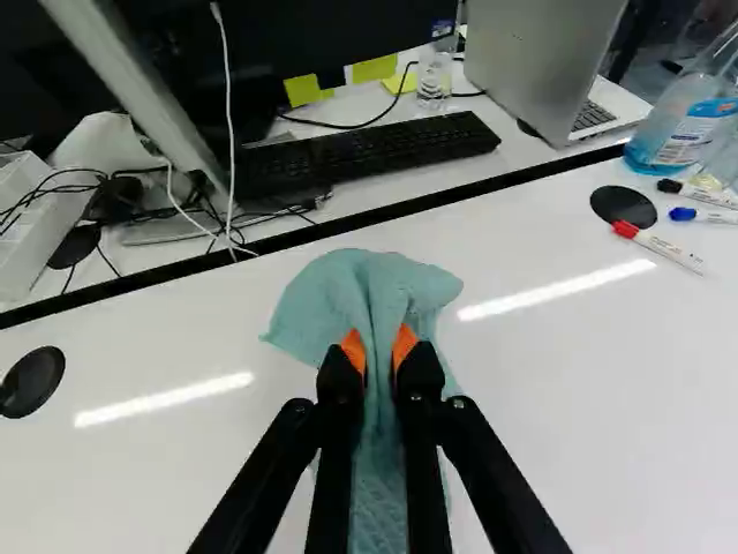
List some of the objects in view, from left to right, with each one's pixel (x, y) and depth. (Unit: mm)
yellow sticky note: [301, 90]; 429 mm
black keyboard: [316, 163]; 437 mm
yellow sticky note: [384, 67]; 418 mm
yellow sticky note: [392, 83]; 605 mm
clear plastic bottle: [435, 68]; 501 mm
silver laptop: [539, 60]; 421 mm
black keyboard: [592, 114]; 476 mm
red marker: [693, 262]; 331 mm

